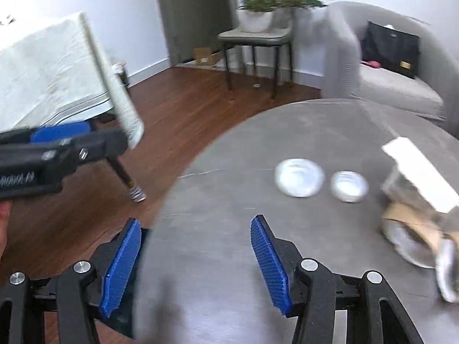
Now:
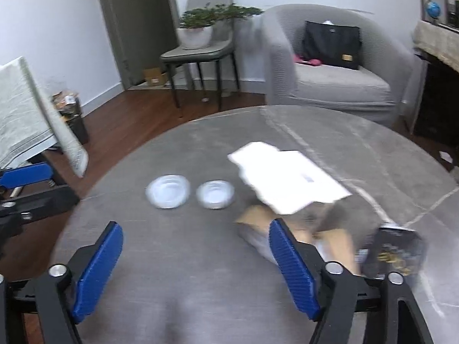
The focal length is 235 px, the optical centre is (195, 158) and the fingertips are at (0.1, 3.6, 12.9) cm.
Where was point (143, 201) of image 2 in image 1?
[268, 185]
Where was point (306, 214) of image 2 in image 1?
[437, 216]
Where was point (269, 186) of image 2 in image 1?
[425, 186]
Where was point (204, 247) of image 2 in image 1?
[347, 243]
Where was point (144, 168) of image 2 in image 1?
[256, 147]
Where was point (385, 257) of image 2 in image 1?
out of view
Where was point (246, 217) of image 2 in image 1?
[393, 213]
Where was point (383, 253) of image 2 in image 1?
out of view
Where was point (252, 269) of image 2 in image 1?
[392, 269]
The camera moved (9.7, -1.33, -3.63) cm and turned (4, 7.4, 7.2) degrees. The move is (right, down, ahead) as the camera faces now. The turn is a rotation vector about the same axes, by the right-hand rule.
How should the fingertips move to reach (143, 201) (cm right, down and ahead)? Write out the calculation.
Match in image 1: (268, 185)
Lens distortion: small
With the camera's turn undone = (268, 185) rotated by (-4, -7.4, -7.2) degrees = (240, 193)
Parallax in x = 240 - 143 = 97 px
Pixels from centre = 240 - 195 = 45 px
Depth = (focal length · move right - pixels from centre · move ahead) / parallax = (235 · 9.7 - 45 · (-3.63)) / 97 = (2279.5 - (-163.35)) / 97 = 2442.85 / 97 = 25.2 cm
Right of the camera ≈ -5.7 cm
Down from the camera ≈ 4.7 cm
Offset = (right, down, depth) - fingertips = (-5.7, 4.7, 25.2) - (0.1, 3.6, 12.9) = (-5.8, 1.1, 12.3) cm
Between the fingers? no
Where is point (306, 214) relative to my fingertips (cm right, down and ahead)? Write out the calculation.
Match in image 1: (437, 216)
Lens distortion: too large to triangulate
Depth ≈ 16.5 cm
Right of the camera ≈ 8.7 cm
Down from the camera ≈ 4.4 cm
Offset = (right, down, depth) - fingertips = (8.7, 4.4, 16.5) - (0.1, 3.6, 12.9) = (8.6, 0.8, 3.6) cm
Between the fingers? no
